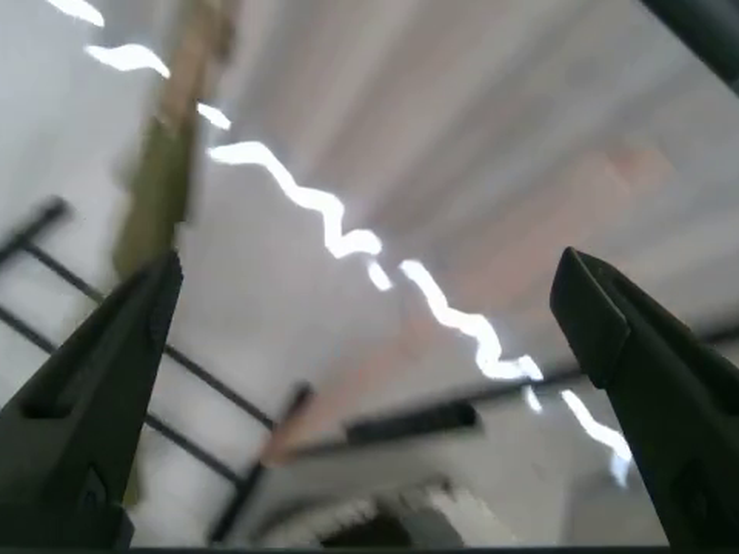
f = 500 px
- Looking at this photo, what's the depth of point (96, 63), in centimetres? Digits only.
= 126.4
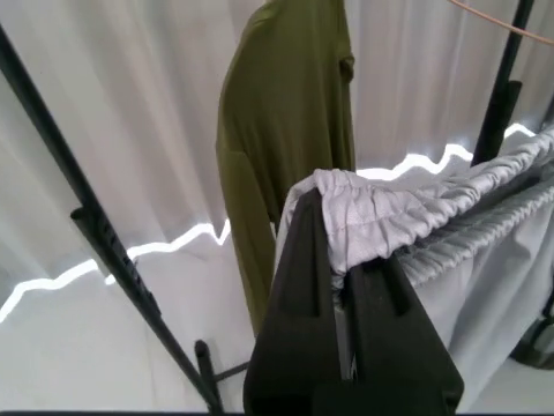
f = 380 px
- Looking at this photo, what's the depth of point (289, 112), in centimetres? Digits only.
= 45.8
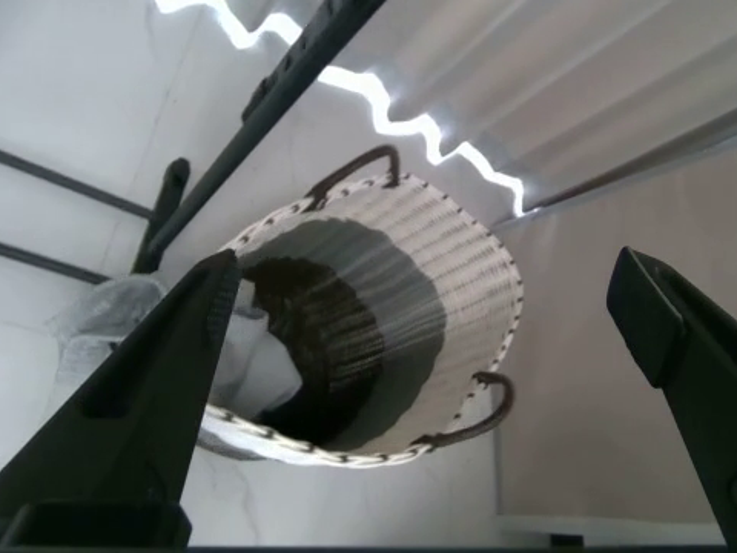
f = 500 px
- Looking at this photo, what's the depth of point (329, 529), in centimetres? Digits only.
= 93.2
